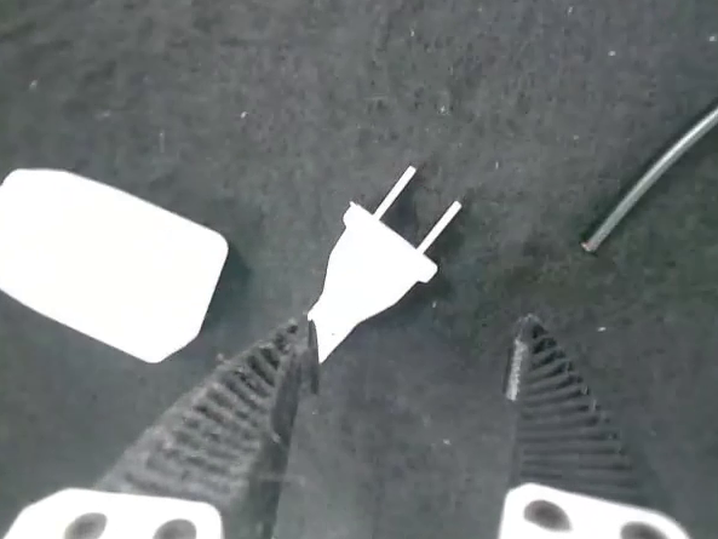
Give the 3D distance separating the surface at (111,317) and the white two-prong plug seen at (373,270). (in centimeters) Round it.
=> 7
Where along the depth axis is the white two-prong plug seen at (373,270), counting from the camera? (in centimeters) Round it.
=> 13
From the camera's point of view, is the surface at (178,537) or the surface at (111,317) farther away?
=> surface at (111,317)
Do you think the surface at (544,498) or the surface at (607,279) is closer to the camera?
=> surface at (544,498)
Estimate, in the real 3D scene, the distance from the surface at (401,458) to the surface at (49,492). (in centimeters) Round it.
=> 10
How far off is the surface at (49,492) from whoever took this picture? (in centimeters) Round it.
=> 15
